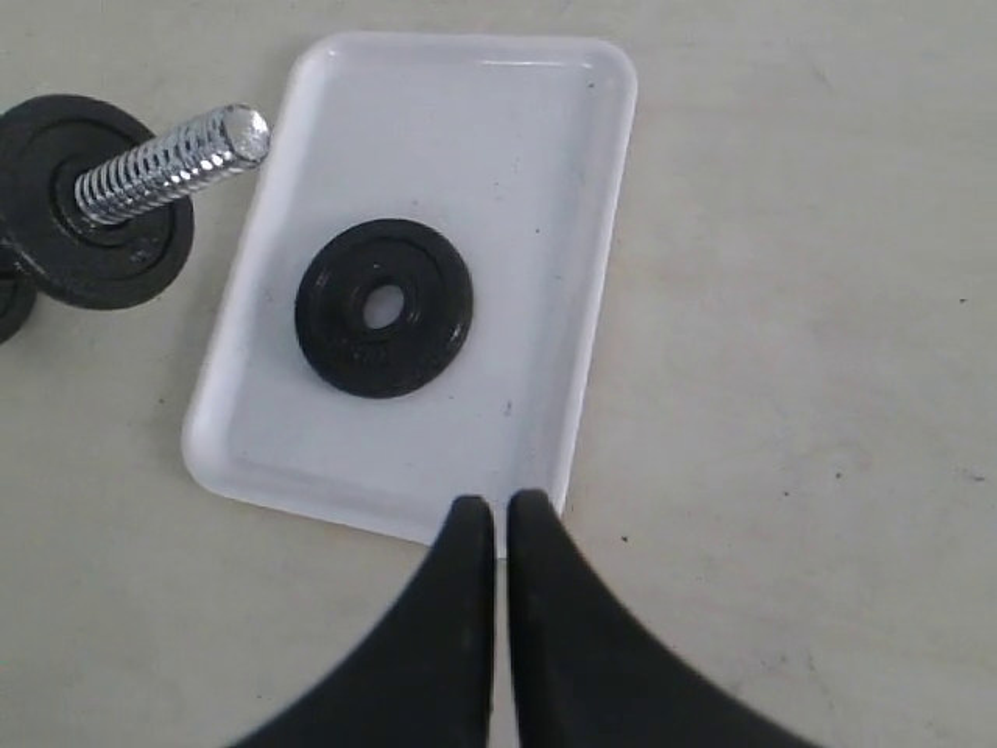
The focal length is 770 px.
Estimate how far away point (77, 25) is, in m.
0.508
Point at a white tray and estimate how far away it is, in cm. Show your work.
Pixel: (486, 139)
Edges: (363, 527), (453, 37)
Apparent span = √((453 − 363)² + (527 − 37)²) = 498 px
Real span ≈ 26.6 cm
Distance = focal length × real span / apparent span = 770 × 26.6 / 498 = 41.1 cm
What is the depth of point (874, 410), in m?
0.323
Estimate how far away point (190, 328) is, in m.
0.417
